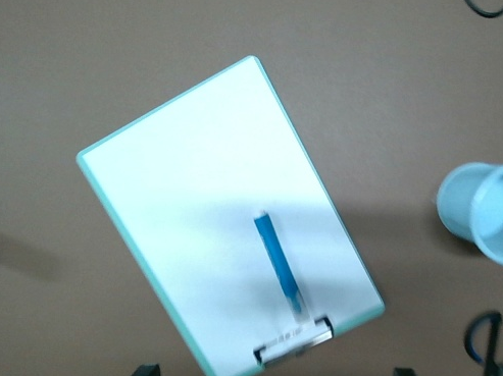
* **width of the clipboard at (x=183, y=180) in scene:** 0.222 metres.
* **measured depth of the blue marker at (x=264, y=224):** 0.416 metres.
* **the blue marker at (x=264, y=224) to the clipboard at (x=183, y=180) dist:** 0.101 metres.
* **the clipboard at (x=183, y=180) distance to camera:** 0.424 metres.
